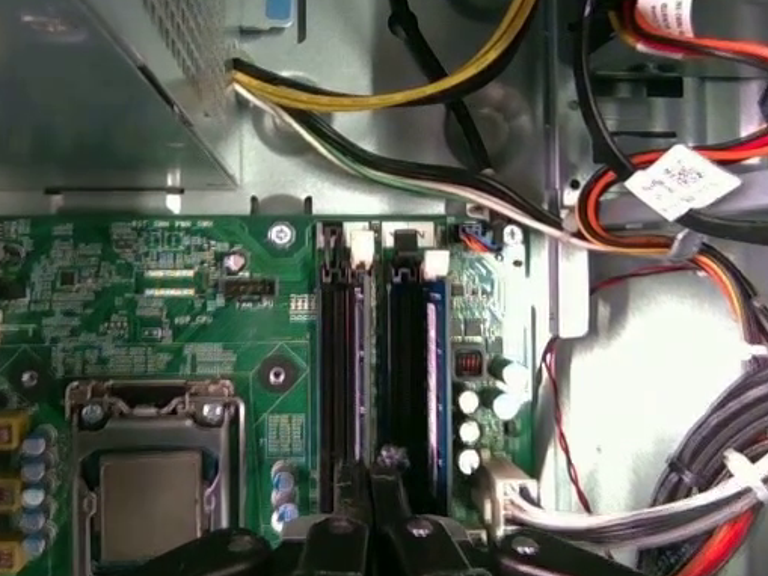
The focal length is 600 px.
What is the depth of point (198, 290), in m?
0.18
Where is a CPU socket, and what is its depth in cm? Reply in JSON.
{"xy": [157, 465], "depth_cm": 17.8}
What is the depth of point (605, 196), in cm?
17.0
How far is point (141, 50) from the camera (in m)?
0.07
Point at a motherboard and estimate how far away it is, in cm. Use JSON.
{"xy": [83, 392], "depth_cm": 17.9}
